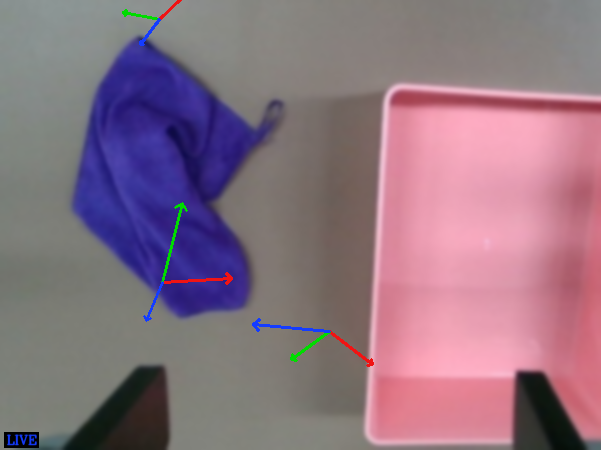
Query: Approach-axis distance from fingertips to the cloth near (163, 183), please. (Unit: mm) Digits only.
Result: 372
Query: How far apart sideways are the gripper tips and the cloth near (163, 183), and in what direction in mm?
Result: left by 186
